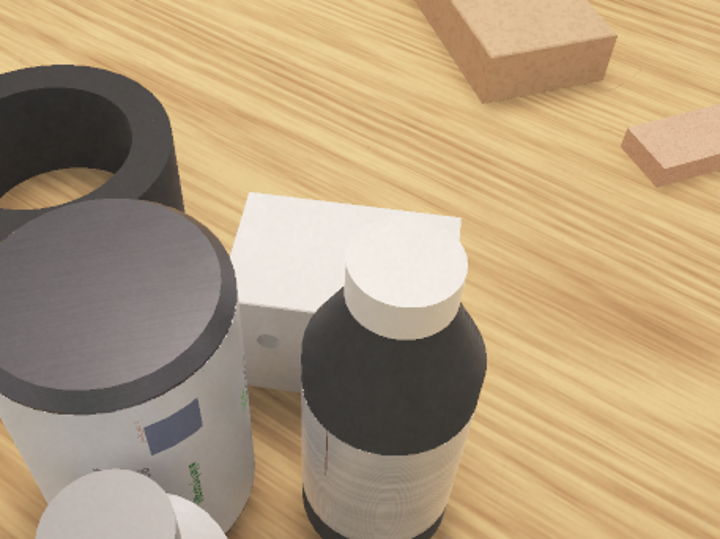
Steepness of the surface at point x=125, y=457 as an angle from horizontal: 90 deg
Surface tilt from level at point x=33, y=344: 0 deg
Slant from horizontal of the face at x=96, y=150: 90 deg
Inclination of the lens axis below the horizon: 49 deg
